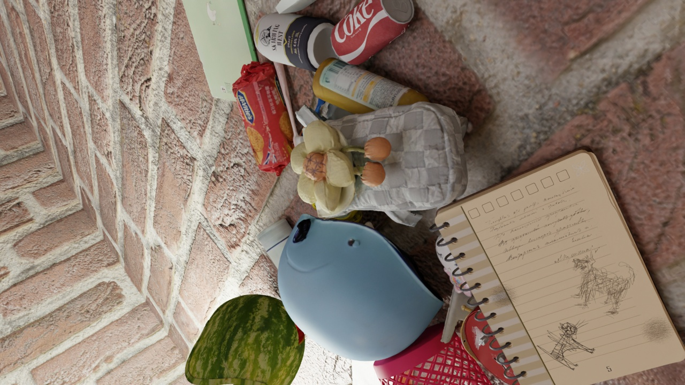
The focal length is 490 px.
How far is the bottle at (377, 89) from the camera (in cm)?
56.7
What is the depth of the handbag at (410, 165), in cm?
50.0
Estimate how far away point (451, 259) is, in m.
0.585
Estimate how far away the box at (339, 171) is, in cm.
63.3
